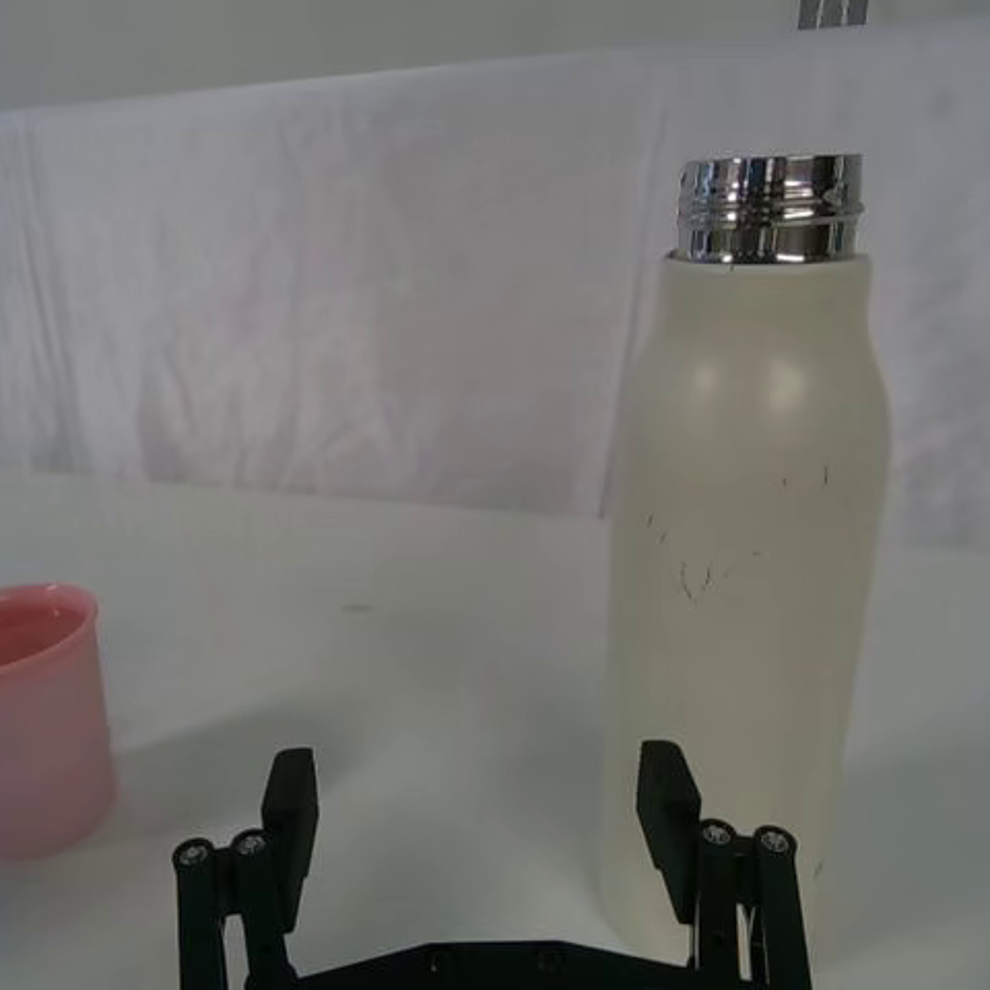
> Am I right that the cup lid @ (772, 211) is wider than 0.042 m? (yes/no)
No.
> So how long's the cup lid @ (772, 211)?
~0.040 m.
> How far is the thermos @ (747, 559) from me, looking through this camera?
~0.198 m.
